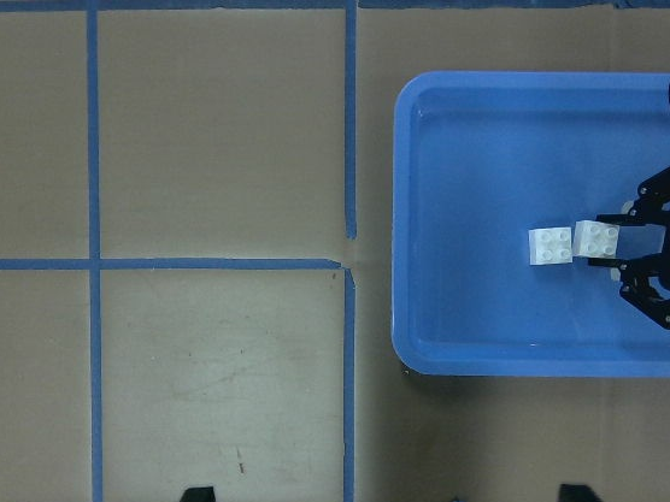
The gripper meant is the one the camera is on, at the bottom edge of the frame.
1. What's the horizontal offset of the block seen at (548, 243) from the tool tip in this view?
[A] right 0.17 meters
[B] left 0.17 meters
A
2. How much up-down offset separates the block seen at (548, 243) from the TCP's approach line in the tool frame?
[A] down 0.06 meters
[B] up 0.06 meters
B
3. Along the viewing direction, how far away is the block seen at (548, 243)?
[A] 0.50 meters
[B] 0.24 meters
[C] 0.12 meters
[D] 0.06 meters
A
